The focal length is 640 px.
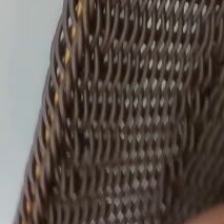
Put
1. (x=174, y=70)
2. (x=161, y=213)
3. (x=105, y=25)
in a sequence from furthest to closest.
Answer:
1. (x=161, y=213)
2. (x=174, y=70)
3. (x=105, y=25)

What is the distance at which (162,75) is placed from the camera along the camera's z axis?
0.336m

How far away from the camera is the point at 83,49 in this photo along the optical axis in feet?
0.987

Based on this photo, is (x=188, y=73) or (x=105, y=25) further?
(x=188, y=73)

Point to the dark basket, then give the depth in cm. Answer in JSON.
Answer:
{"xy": [131, 113], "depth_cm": 33.6}

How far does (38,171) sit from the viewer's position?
0.325 meters

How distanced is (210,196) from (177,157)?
0.029m

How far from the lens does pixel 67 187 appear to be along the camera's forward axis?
1.095ft

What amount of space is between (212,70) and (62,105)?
0.296 feet

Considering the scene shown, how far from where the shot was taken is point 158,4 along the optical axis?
1.045ft

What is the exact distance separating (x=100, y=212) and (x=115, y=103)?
0.224ft

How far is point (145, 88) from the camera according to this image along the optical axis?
0.335m

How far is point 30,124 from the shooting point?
1.369 feet

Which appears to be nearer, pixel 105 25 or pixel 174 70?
pixel 105 25

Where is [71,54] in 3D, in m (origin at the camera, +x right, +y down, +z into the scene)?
(-0.019, -0.027, 0.300)

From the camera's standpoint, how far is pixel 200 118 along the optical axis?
0.357 meters

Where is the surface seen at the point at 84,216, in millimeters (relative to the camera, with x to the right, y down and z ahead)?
(-15, 57, 351)
